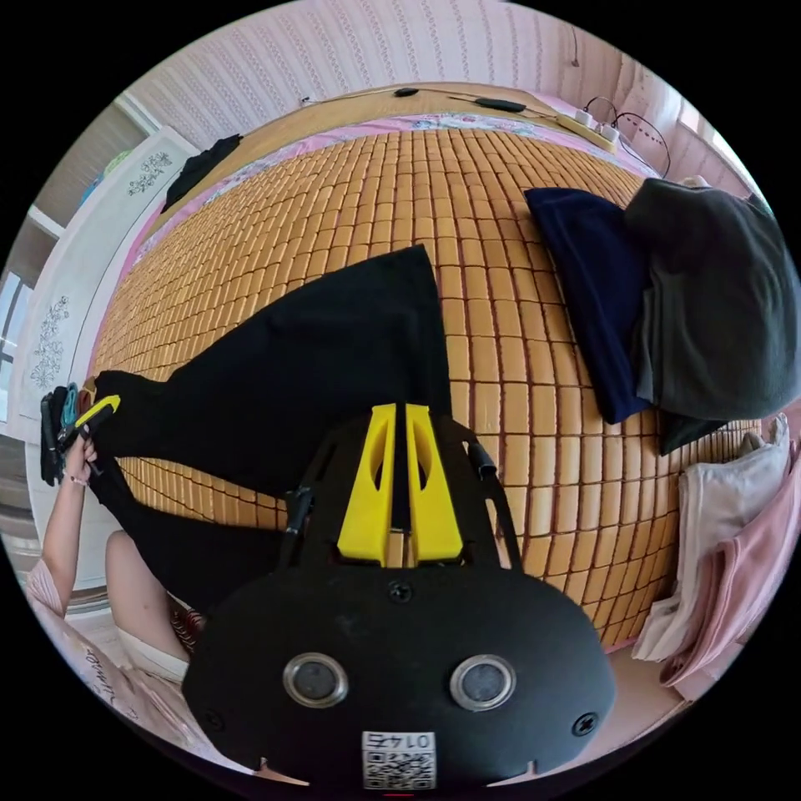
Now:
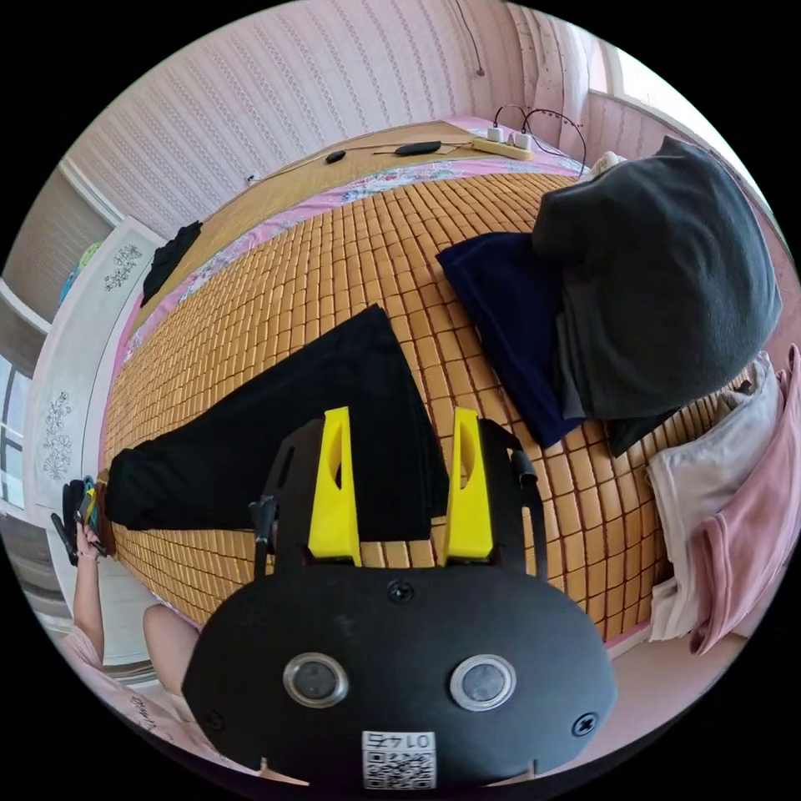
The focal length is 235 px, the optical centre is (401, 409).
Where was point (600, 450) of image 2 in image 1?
[649, 444]
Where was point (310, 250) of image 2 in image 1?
[371, 160]
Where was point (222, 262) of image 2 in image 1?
[261, 166]
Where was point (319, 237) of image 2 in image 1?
[383, 151]
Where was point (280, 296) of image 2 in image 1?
[328, 196]
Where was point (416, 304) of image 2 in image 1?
[493, 233]
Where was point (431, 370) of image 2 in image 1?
[503, 304]
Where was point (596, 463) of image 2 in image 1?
[644, 456]
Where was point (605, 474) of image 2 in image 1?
[649, 470]
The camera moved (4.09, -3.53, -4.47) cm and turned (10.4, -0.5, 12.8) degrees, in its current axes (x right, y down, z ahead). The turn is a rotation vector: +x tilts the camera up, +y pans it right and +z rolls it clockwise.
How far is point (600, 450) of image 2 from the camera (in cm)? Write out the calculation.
Match in image 1: (649, 444)
Lens distortion: too large to triangulate
Estimated depth: about 18.0 cm
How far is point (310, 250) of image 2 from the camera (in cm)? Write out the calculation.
Match in image 1: (371, 160)
Lens distortion: too large to triangulate
Estimated depth: about 37.0 cm
